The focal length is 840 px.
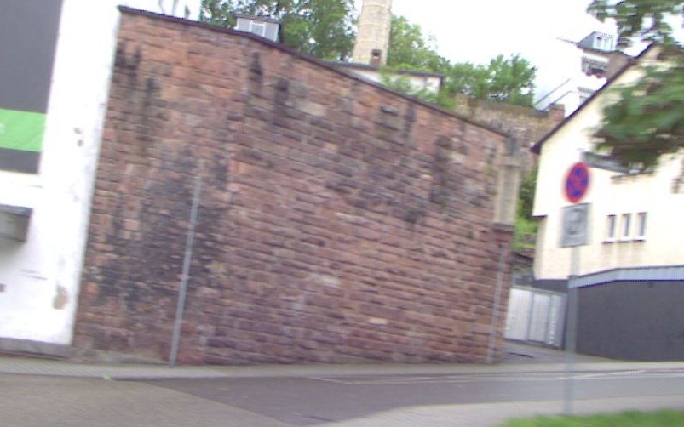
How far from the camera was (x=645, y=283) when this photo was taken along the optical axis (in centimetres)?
3027

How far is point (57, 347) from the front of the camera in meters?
17.8

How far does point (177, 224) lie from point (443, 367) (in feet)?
25.4

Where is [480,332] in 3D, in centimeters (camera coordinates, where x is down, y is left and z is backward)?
(308, -372, -2251)

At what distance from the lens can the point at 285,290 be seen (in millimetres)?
19133

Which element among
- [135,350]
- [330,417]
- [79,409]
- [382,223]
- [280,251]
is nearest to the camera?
[79,409]

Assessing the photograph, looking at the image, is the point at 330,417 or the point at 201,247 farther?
the point at 201,247

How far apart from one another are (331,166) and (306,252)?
206 centimetres

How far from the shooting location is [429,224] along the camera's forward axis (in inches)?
848

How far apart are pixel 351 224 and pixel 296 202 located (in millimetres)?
1551

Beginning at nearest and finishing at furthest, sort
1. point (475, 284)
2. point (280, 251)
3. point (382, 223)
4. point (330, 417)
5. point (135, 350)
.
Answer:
1. point (330, 417)
2. point (135, 350)
3. point (280, 251)
4. point (382, 223)
5. point (475, 284)

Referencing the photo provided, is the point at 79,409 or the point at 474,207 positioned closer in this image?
the point at 79,409

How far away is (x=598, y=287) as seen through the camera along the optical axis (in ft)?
108

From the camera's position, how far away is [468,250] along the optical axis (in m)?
22.3

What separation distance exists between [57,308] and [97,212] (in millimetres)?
2199

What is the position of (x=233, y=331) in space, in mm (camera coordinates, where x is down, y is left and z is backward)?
(2499, 2389, -18291)

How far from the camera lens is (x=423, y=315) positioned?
2139 centimetres

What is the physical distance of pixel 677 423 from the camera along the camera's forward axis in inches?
482

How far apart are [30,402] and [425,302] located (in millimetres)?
12323

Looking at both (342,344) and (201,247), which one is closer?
(201,247)

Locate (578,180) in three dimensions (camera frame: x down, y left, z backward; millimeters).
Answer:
(-423, -3373, -12276)

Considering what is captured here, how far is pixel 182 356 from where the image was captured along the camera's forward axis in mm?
17875

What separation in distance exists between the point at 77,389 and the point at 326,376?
6.61m
